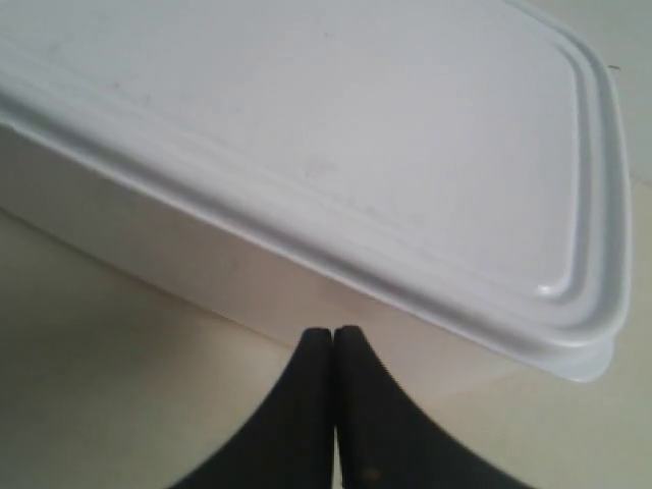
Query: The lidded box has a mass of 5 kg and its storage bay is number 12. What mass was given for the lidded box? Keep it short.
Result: 5 kg
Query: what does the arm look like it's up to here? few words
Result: Probably approaching a lidded container
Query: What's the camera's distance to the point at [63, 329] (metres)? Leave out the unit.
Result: 0.15
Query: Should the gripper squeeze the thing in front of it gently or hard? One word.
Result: Gently
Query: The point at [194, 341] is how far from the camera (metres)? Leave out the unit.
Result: 0.16
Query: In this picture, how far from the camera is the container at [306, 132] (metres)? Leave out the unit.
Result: 0.13
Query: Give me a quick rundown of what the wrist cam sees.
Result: A white, rectangular container with rounded corners and a lid on top runs diagonally across the view, cut off at the left. It sits on a plain beige surface. The dark tips of the gripper point in from the bottom edge, and the picture is a bit blurry.
